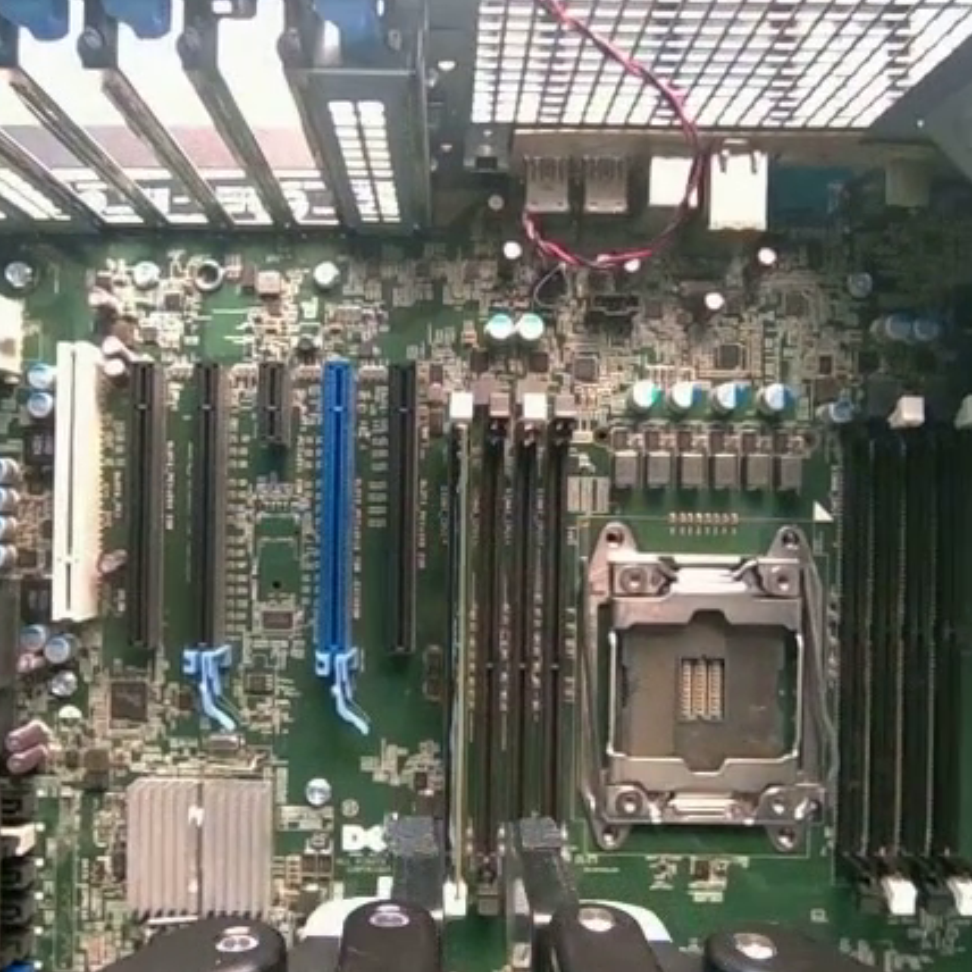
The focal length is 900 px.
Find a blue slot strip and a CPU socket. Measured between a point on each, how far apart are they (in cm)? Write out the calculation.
Blue slot strip: pixel (339, 662), depth ≈ 27.2 cm
CPU socket: pixel (702, 646), depth ≈ 28.2 cm
Gap in the image plane ≈ 11.4 cm
Depth gap = 28.2 - 27.2 = 1.0 cm
Total distance = √(gap in the image plane² + depth gap²) = √(11.4² + 1.0²) = 11.4 cm
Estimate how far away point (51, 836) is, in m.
0.287
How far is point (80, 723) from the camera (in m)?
0.288
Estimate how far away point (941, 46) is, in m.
0.206
